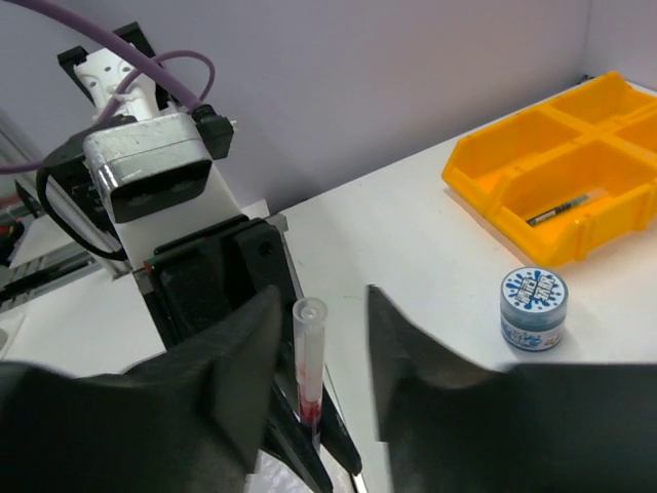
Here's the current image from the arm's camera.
in the picture how much farther away point (9, 192) is than point (338, 452)
Use cm. Leave out the unit.
=> 91.7
How far does point (9, 192) sit from point (441, 157), in cm? Leave out the unit.
=> 115.2
how far away is point (423, 194) from the camera in this shot
Use cm. Leave out the unit.
=> 68.0
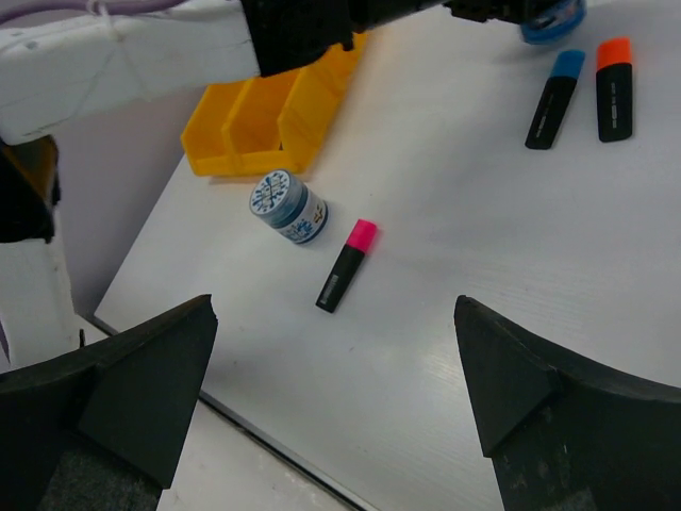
How far does point (70, 75) sit from point (354, 91), in cm? Leave out the unit.
=> 39.8
how far away is point (352, 68) from the camera in this shot
Use cm. Leave out the unit.
=> 61.9
